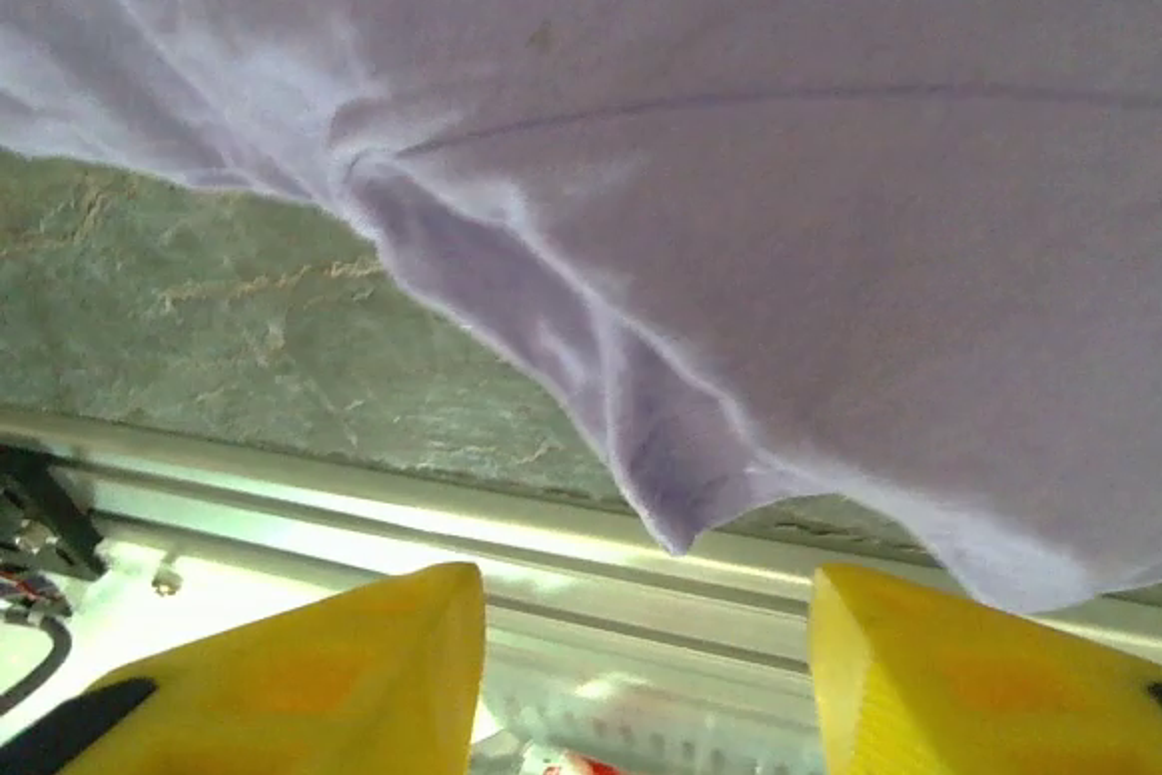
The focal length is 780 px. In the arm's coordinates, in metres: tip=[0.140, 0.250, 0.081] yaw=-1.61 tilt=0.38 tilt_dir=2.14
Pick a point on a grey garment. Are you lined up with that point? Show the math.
Grey garment: at (845, 160)
Where the gripper would land: (762, 283)
Gap right in the image ≈ 0.011 m
Gap up in the image ≈ 0.026 m
Image right, in the arm's axes = (cos(yaw), sin(yaw)) = (cos(-1.61), sin(-1.61)) = (-0.039, -0.999)
Image up, in the arm's axes = (-sin(yaw), cos(yaw)) = (0.999, -0.039)
Move = gap right × image right + gap up × image up = 0.011 × (-0.039, -0.999) + 0.026 × (0.999, -0.039) = (0.026, -0.012) m
New position = tip + move = (0.140, 0.250) + (0.026, -0.012) = (0.166, 0.238) m
Length of the move = √(0.026² + (-0.012)²) = 0.029 m
Lined up (within 0.02 m)? 0.029 ≥ 0.02, so no
